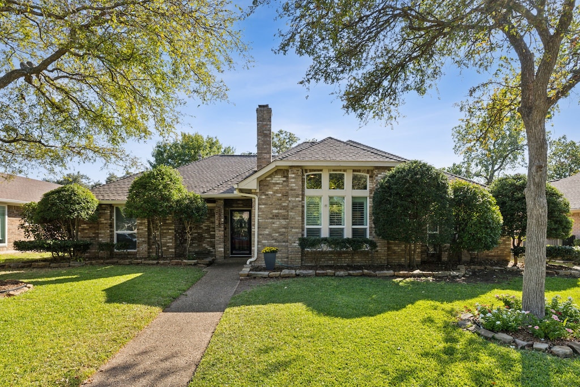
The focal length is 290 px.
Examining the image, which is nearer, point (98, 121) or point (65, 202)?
point (98, 121)

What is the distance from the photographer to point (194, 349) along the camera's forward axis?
4395 mm

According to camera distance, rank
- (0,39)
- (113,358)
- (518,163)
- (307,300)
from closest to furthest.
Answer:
(113,358)
(307,300)
(0,39)
(518,163)

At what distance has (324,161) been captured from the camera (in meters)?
10.0

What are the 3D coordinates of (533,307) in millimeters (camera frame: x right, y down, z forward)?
(4123, 1925, 4980)

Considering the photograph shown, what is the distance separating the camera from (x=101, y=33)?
7.95m

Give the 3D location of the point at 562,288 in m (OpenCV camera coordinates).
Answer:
(7.21, 2.50, 7.80)

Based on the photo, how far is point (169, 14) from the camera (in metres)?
8.05

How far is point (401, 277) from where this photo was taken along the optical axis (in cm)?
887

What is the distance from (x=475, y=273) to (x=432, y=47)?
707 centimetres

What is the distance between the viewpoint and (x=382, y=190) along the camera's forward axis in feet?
31.2

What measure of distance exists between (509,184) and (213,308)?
11.5 metres

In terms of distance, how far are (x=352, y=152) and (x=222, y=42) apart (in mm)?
5841

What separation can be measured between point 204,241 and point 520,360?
12150 mm

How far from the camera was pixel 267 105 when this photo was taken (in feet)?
39.3

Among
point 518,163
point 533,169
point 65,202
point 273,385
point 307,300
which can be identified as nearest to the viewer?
point 273,385

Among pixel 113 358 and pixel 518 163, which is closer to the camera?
pixel 113 358

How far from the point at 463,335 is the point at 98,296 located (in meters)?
7.50

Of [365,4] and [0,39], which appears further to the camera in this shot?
[0,39]

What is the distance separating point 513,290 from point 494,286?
1.60 ft

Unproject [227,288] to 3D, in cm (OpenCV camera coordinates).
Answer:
(-166, 255, 790)

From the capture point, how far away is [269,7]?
240 inches

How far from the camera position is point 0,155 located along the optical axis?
1030 centimetres
